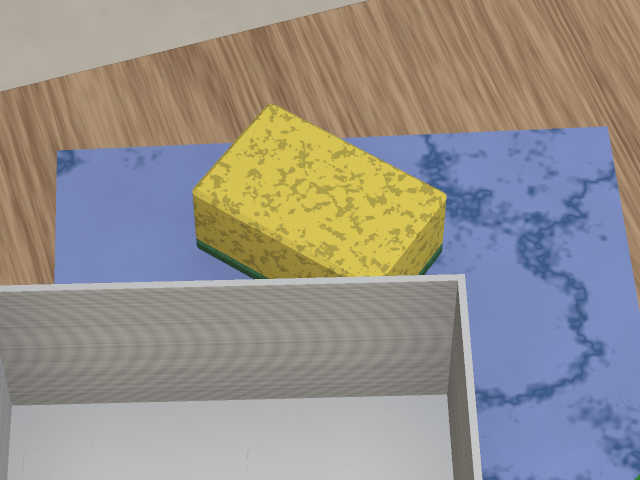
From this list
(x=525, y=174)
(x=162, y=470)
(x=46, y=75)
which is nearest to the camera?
(x=162, y=470)

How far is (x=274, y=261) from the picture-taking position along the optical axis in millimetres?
877

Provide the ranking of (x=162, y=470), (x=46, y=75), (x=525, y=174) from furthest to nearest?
(x=46, y=75) > (x=525, y=174) > (x=162, y=470)

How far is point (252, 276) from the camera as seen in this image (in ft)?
2.945

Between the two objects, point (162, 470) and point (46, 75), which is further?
point (46, 75)

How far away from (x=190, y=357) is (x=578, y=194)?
198mm

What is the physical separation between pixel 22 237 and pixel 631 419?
0.270 metres

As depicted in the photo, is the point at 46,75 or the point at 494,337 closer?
the point at 494,337

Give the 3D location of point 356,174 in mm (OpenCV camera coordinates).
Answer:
(15, -27, 881)

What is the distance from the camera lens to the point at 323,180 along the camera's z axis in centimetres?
87.9

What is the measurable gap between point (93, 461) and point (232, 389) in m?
0.062

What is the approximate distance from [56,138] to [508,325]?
0.220 metres

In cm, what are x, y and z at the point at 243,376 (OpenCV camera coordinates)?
(-3.0, 5.4, 84.7)

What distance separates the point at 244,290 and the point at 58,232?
145mm

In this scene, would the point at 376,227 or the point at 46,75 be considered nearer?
the point at 376,227

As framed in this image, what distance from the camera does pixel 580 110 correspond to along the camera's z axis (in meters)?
0.956

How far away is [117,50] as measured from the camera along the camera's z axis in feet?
5.800

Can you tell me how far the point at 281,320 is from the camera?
2.675ft

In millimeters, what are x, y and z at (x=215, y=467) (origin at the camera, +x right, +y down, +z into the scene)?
(-41, 90, 843)

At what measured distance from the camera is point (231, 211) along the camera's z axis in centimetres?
87.1

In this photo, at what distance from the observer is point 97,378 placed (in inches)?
33.27

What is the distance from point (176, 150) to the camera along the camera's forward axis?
940 millimetres

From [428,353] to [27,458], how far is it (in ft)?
0.540
